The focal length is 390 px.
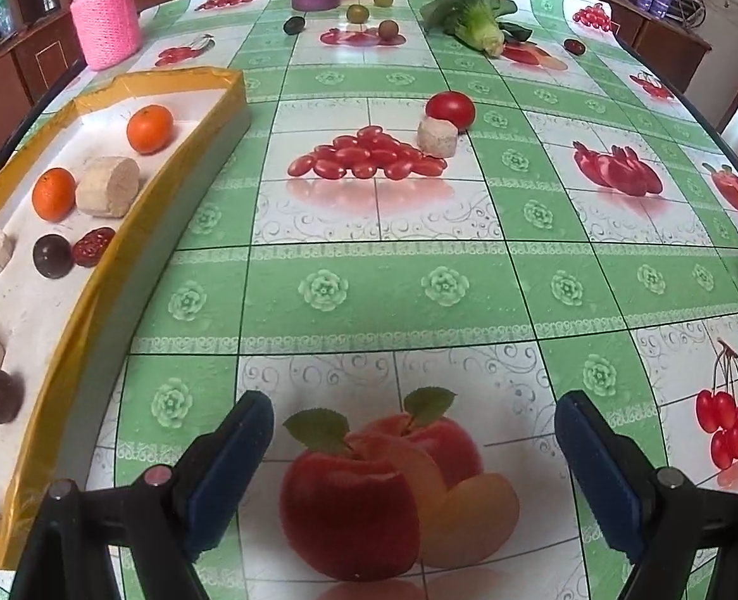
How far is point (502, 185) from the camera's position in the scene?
0.223 m

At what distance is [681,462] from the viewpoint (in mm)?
135

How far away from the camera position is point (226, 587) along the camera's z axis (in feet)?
0.369

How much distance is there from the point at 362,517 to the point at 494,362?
0.087 meters

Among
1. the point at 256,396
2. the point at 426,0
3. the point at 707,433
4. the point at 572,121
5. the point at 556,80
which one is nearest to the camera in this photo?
the point at 256,396

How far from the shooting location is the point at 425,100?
269 mm

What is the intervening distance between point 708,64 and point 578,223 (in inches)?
65.07

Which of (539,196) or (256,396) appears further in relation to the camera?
(539,196)

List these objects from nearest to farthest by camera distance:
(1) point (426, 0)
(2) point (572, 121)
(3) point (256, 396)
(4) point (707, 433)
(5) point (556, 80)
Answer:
(3) point (256, 396) < (4) point (707, 433) < (2) point (572, 121) < (5) point (556, 80) < (1) point (426, 0)

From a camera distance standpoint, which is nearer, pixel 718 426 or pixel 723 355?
pixel 718 426

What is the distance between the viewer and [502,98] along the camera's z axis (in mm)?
281

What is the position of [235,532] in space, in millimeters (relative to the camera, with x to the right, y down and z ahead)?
(-54, 89, 124)

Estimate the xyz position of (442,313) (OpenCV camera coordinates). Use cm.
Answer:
(3.4, 0.6, 17.7)

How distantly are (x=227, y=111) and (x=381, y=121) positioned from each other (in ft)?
0.348

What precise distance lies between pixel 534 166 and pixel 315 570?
0.261m

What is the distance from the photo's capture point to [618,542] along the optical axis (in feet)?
0.194

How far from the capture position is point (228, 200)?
208 mm

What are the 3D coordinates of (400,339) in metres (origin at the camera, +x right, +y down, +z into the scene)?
(0.014, 0.017, 0.169)

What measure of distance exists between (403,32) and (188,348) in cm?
38.1

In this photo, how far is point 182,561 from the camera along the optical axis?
52mm

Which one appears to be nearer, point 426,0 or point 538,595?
point 538,595

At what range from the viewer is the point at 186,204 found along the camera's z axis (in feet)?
0.623

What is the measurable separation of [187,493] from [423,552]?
96mm
